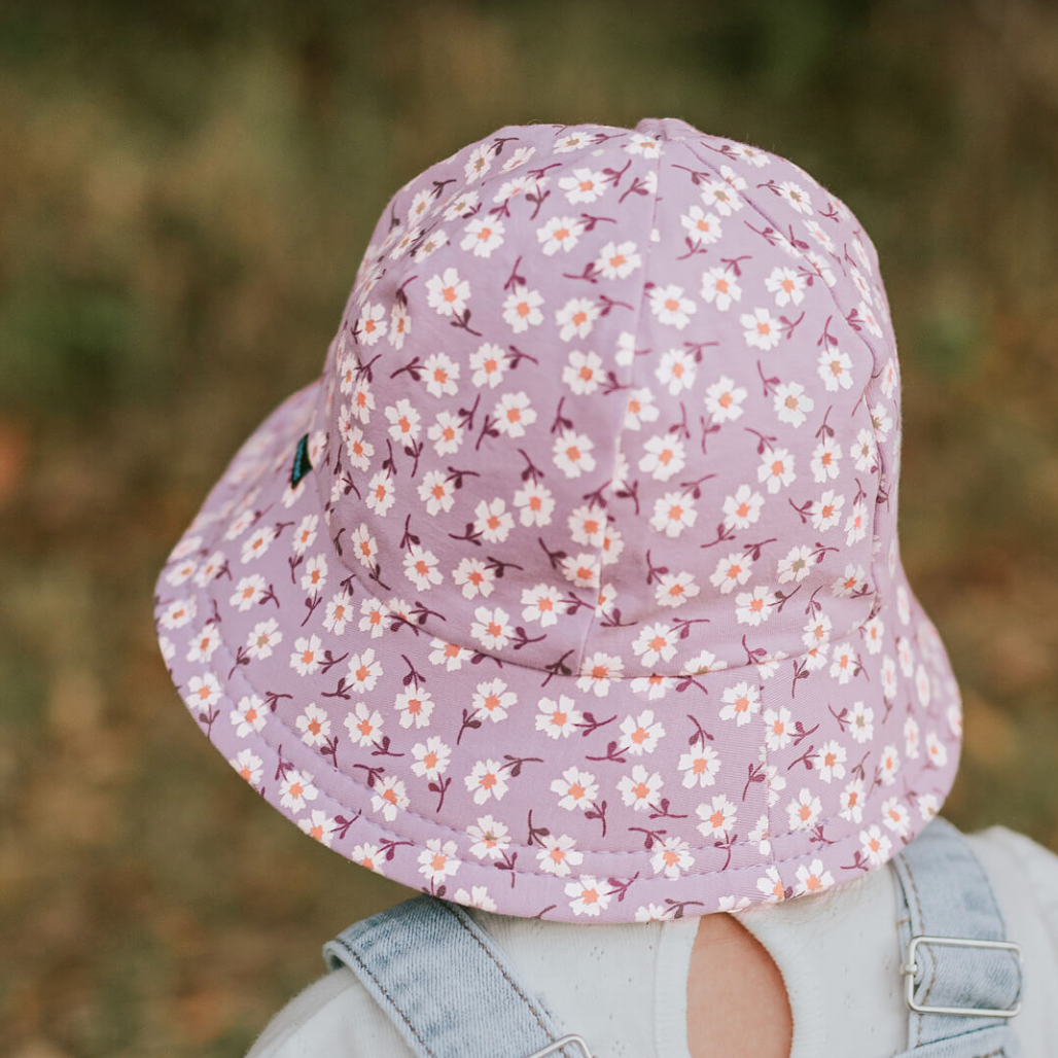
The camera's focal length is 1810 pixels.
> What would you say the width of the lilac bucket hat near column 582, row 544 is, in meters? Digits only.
0.221
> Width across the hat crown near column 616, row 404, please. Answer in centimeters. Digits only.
15.4
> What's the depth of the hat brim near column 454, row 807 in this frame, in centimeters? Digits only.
49.9
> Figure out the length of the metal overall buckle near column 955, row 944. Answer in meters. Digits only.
0.035
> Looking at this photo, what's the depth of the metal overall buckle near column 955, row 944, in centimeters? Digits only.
53.3
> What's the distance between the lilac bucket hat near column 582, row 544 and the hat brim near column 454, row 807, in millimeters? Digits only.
82
